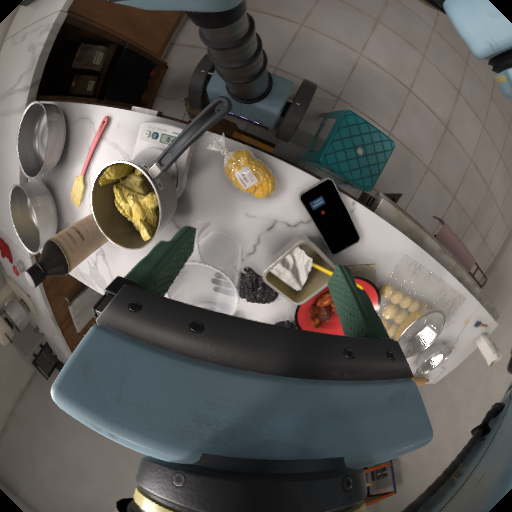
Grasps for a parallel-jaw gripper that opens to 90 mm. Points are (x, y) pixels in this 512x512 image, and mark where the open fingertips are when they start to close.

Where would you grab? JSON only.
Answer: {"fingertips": [[237, 192], [265, 158]]}

